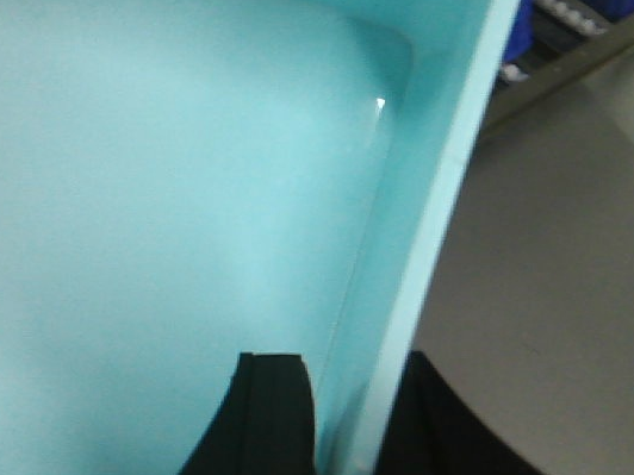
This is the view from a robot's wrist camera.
Compare pixel (379, 456) with pixel (105, 411): which one is closer to the camera?
Answer: pixel (379, 456)
Estimate the real-world distance between pixel (330, 161) and pixel (379, 456).
Answer: 109 mm
what is distance of pixel (113, 242) to the camera
Answer: 172 mm
Does pixel (330, 161) fall at a range of less than 100 mm from the camera? (yes/no)
Answer: no
depth from camera for pixel (335, 242)
Answer: 177 mm
What distance is there between pixel (105, 411) and pixel (335, 242)?
Answer: 83 mm
